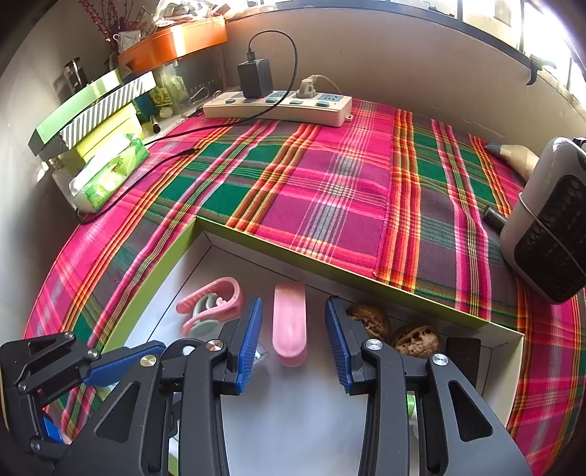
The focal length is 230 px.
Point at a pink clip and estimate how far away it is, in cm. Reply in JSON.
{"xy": [289, 333], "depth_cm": 10.8}
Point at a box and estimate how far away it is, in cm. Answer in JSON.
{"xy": [296, 419], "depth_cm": 10.0}
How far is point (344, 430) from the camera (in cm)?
9.3
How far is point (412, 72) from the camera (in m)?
0.282
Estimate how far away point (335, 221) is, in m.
0.176
